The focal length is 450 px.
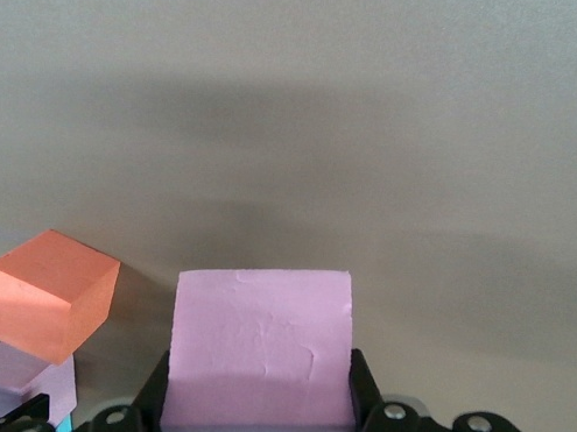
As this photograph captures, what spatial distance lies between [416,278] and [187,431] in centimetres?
20.2

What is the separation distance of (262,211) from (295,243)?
0.101 feet

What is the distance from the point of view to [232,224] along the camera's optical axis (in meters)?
0.308

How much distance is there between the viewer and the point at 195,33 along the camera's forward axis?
26.4 centimetres

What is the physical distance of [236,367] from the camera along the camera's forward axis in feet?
0.445

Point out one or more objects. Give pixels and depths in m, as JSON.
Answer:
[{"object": "orange block", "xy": [47, 294], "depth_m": 0.287}]

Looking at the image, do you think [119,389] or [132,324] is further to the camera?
[119,389]

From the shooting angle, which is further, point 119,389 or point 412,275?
point 119,389

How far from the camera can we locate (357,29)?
0.245 metres

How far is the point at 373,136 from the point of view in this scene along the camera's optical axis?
0.869 feet

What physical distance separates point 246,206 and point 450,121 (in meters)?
0.137

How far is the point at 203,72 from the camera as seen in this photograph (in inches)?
10.73

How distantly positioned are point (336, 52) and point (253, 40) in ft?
0.160

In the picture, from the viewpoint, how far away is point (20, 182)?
33.3 cm

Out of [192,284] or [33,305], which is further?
[33,305]

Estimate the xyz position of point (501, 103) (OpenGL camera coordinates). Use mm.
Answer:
(117, 62, -243)

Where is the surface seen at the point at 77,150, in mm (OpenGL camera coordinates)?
(-146, 45, -312)

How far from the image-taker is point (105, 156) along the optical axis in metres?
0.309
